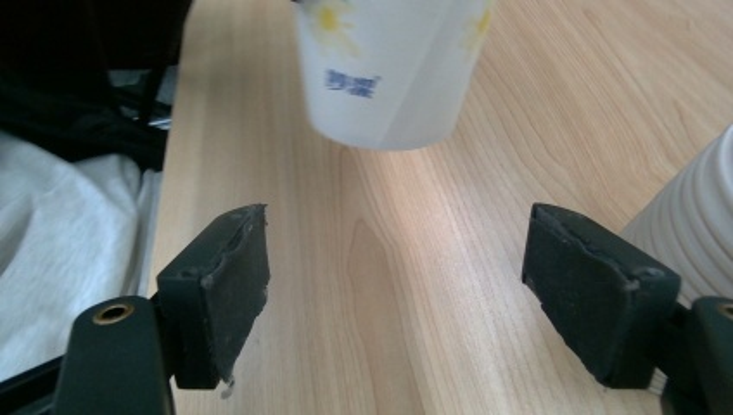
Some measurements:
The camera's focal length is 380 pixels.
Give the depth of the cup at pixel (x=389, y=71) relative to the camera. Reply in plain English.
About 104 mm.
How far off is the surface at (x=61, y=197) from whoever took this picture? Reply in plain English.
223 mm.
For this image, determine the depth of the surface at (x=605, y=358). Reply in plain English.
Depth: 70 mm.
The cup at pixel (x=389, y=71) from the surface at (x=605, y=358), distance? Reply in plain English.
Roughly 84 mm in a straight line.
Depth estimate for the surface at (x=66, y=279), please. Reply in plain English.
Looks like 197 mm.
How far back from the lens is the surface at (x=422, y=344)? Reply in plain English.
Roughly 181 mm from the viewpoint.
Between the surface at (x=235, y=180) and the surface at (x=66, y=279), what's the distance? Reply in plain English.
Best guess: 104 mm.
